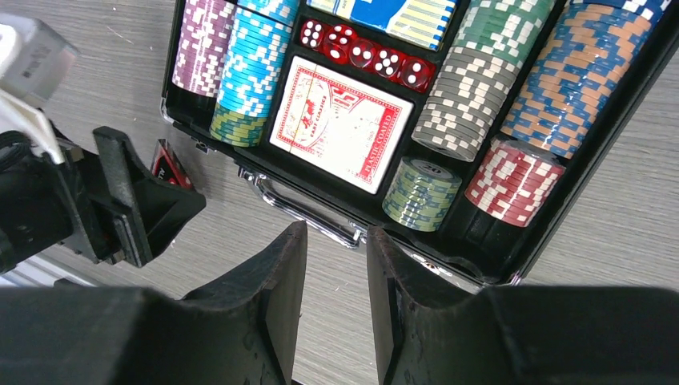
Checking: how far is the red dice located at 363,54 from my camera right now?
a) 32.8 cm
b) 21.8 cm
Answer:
b
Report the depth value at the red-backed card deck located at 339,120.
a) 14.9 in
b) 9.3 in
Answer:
b
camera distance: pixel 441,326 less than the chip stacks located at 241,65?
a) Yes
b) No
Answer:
a
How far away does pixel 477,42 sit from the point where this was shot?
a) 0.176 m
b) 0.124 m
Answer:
a
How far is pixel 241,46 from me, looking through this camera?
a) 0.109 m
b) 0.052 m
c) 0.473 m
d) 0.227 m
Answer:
d
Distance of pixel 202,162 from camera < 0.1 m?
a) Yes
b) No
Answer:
b
